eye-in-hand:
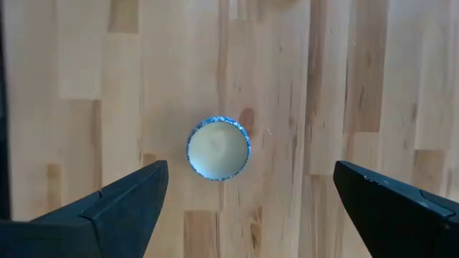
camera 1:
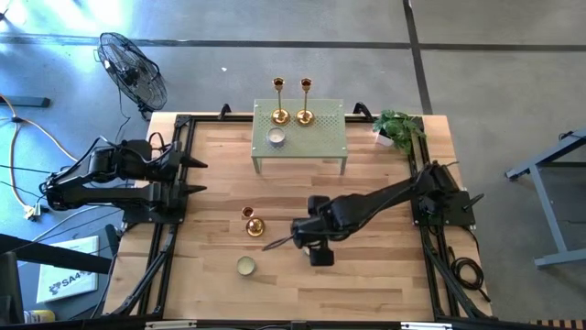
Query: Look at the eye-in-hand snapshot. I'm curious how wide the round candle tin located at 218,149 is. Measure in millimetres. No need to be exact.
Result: 61
